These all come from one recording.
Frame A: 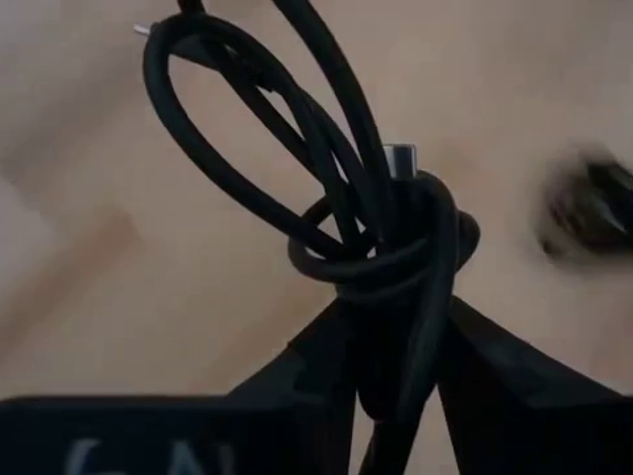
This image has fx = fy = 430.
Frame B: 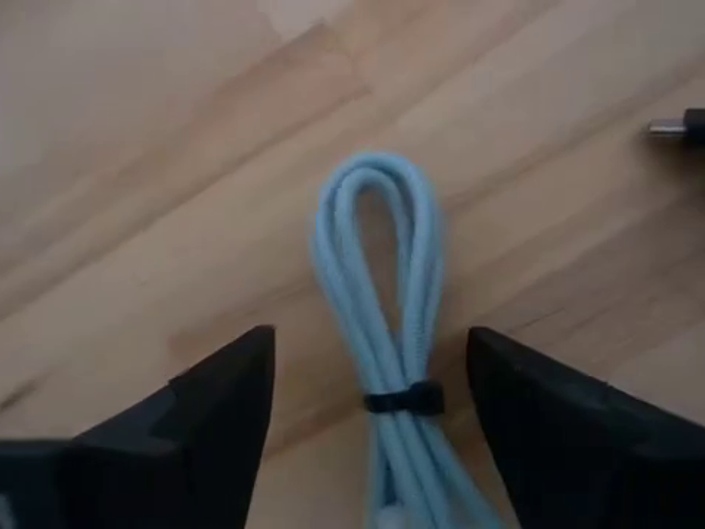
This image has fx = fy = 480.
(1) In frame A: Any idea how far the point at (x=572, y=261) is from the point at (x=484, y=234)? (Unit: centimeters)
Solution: 5 centimetres
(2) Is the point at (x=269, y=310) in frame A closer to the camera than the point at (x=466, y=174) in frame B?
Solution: no
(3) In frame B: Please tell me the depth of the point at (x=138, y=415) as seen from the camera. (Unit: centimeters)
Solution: 6 centimetres
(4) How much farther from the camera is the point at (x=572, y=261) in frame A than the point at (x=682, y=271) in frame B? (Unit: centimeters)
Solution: 10 centimetres
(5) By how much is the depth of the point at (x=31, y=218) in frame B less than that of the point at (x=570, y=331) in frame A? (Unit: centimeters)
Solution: 8 centimetres
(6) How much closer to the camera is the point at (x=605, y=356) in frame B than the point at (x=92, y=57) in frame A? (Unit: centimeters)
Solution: 9 centimetres
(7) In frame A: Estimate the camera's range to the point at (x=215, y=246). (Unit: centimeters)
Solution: 20 centimetres
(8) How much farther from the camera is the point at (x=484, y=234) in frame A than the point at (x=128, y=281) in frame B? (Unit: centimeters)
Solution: 9 centimetres
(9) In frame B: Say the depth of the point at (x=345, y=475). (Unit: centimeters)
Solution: 10 centimetres
